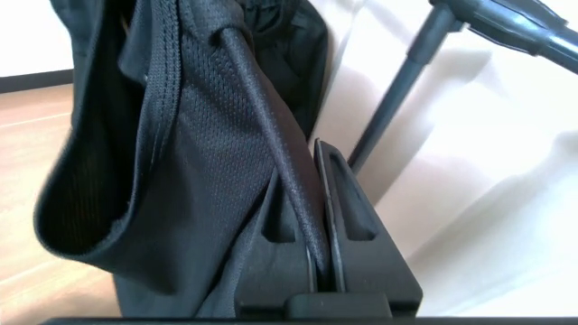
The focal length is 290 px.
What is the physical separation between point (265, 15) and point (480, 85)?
373 mm

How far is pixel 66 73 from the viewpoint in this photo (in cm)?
161.4

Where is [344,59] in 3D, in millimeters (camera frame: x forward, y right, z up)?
(539, 109, 191)

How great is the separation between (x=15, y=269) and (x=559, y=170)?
1439 millimetres

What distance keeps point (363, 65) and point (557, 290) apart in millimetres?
436

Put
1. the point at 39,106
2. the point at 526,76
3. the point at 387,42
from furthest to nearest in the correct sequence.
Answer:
the point at 39,106 > the point at 387,42 > the point at 526,76

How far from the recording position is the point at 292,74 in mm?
590

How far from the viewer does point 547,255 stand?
0.39 metres

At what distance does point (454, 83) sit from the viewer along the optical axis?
38.5cm

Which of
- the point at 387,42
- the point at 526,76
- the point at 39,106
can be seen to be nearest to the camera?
the point at 526,76

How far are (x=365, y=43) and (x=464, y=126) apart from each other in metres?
0.21

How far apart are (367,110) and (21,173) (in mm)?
1442

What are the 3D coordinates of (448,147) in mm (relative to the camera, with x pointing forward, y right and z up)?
(434, 244, 22)

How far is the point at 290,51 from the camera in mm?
573

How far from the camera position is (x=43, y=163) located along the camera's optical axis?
128.1 cm

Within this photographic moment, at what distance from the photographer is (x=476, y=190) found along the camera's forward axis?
0.44 m

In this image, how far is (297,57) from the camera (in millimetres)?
572

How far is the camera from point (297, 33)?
1.817 feet

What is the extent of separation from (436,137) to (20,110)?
1856 millimetres

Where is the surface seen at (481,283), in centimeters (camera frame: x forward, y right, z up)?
(48.6, 33.2, -20.4)

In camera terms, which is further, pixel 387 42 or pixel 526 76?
pixel 387 42

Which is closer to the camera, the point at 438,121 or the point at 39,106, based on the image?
the point at 438,121

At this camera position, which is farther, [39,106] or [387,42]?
[39,106]
